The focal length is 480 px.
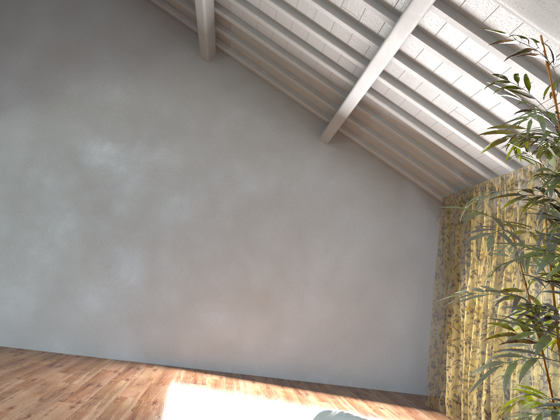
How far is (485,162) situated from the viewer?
5214 millimetres

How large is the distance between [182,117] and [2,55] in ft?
8.19

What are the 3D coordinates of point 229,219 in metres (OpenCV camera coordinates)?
(-0.67, 0.12, 6.48)

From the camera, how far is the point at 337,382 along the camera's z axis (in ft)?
20.8

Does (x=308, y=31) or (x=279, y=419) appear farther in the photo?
(x=308, y=31)

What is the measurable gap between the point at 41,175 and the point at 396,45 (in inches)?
187

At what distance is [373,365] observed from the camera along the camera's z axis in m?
6.42

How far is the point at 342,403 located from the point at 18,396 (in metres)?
3.16

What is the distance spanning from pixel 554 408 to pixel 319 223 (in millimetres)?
4794

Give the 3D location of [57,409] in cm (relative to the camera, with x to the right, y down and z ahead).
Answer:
(-172, 155, 376)

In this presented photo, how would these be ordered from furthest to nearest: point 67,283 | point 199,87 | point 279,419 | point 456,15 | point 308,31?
1. point 199,87
2. point 67,283
3. point 308,31
4. point 279,419
5. point 456,15

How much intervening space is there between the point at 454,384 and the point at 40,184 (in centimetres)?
2142

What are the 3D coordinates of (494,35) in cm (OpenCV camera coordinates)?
(159, -129, 361)

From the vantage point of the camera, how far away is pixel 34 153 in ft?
20.7

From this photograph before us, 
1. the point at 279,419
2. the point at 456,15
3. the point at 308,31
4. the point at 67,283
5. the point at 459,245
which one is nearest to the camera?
the point at 456,15

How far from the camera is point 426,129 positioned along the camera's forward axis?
5299 mm

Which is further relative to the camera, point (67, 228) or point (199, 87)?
point (199, 87)

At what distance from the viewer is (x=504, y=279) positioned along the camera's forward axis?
64.4ft

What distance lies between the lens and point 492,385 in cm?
1967

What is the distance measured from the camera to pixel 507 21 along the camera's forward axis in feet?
11.2

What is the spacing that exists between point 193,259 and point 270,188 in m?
1.40

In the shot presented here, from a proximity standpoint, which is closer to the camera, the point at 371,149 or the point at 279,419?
the point at 279,419

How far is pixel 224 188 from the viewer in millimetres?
6525
